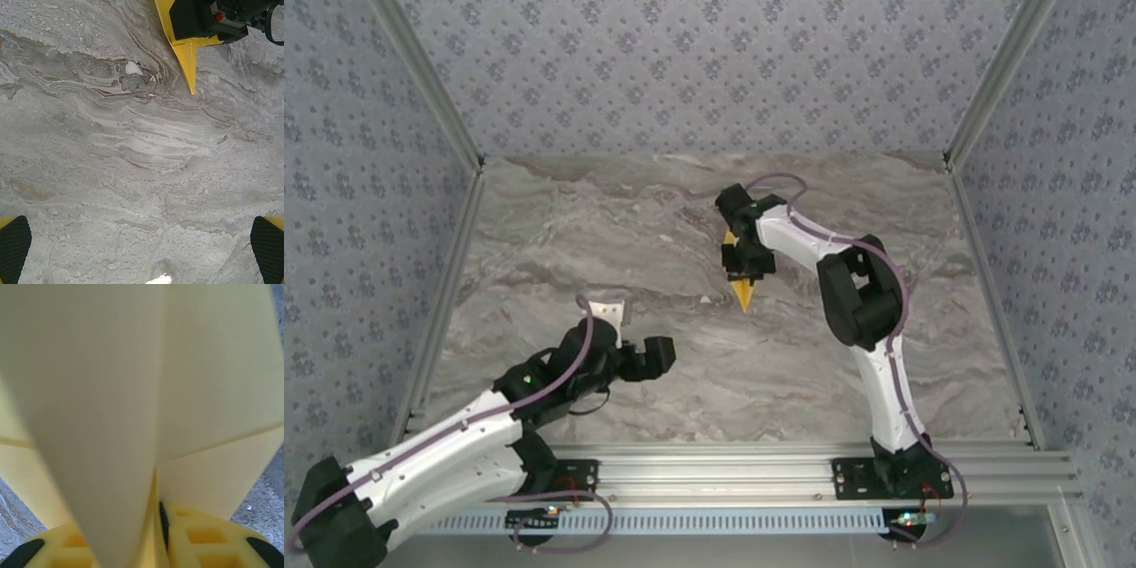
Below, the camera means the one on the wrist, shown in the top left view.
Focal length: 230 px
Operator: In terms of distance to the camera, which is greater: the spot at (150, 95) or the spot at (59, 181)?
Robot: the spot at (150, 95)
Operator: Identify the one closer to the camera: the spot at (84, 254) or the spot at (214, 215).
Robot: the spot at (84, 254)
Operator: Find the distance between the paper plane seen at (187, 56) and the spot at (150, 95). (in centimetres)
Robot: ~8.0 centimeters
